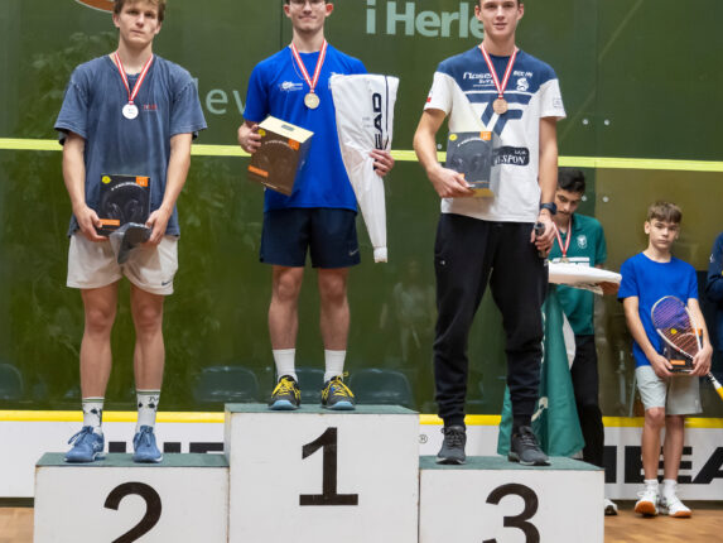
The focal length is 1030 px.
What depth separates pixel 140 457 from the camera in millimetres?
3547

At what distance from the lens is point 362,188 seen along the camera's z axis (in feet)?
12.7

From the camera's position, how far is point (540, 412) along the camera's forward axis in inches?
200

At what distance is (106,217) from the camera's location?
352 centimetres

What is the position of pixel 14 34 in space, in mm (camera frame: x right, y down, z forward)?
(-1801, -1228, 5317)

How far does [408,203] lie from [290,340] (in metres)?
1.76

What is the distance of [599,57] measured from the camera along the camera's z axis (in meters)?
5.71

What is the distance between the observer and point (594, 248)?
5.38 m

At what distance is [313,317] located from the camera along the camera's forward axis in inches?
214

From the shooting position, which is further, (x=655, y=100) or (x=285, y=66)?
(x=655, y=100)

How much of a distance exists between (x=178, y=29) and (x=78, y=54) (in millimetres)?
533

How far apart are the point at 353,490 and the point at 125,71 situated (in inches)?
66.9

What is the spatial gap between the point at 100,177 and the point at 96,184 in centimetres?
3

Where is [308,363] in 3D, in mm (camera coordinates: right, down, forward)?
(-280, 482, 5419)

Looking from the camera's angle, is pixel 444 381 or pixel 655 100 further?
pixel 655 100

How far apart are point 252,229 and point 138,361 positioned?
1806 mm

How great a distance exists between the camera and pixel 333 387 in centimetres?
392

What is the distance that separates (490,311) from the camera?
5.57 metres

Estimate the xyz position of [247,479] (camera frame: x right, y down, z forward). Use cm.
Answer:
(-39, 72, 356)

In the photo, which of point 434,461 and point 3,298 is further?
point 3,298

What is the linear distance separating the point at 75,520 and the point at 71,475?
0.15 m
